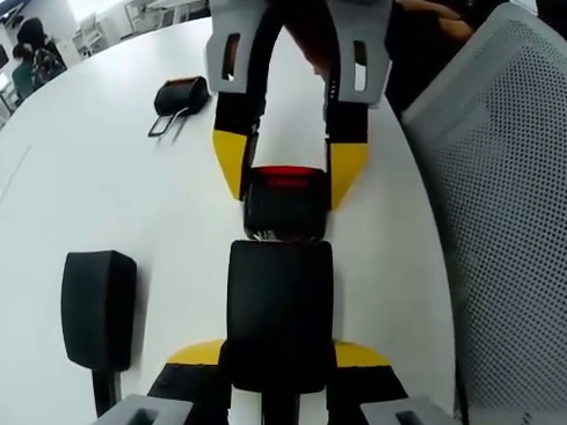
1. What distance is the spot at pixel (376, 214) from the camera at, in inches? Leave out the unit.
6
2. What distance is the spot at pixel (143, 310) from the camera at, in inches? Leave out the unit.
5
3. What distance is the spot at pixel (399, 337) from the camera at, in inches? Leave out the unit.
5
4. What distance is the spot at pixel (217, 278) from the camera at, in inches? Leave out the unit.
5
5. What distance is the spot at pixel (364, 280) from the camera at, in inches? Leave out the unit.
5
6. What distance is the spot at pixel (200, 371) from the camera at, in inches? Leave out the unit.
3
